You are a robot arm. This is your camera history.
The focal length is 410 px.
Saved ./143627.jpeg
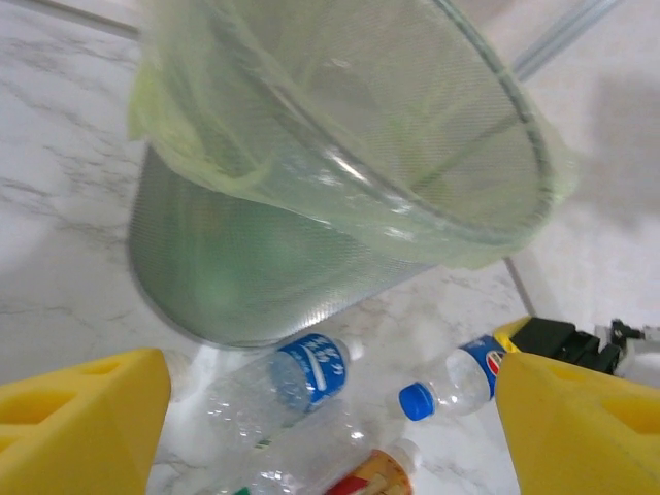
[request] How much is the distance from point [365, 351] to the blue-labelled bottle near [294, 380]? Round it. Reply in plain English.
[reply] approx 14 cm
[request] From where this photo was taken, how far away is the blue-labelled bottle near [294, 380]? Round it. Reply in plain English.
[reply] That's 36 cm.
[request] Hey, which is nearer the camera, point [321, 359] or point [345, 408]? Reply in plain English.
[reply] Looks like point [321, 359].
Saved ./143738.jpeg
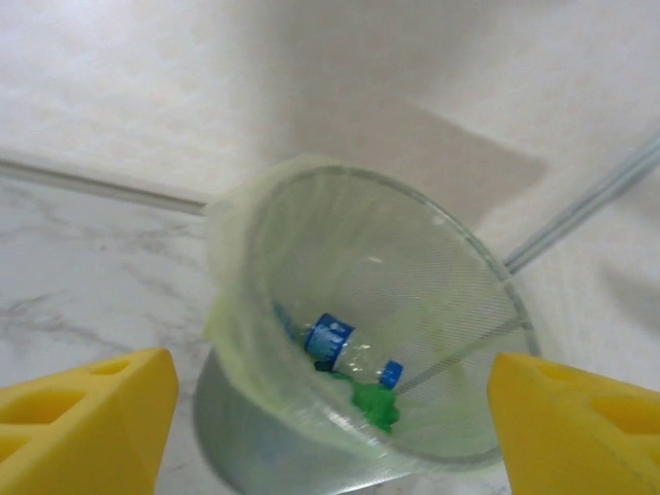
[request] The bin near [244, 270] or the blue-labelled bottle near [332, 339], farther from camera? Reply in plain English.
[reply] Probably the blue-labelled bottle.
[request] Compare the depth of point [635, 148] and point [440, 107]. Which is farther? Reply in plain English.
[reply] Point [635, 148] is further.
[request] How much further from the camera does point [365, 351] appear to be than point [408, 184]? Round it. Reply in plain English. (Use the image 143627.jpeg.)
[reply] 9 cm, approximately.
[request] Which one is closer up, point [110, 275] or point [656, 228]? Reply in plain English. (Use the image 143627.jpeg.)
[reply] Should be point [110, 275].
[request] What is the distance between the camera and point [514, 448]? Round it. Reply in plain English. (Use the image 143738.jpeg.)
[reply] It's roughly 8 cm from the lens.
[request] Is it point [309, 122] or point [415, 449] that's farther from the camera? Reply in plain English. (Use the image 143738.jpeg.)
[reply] Point [309, 122], by depth.
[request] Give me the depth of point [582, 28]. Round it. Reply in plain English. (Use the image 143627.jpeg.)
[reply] It's roughly 70 cm from the lens.
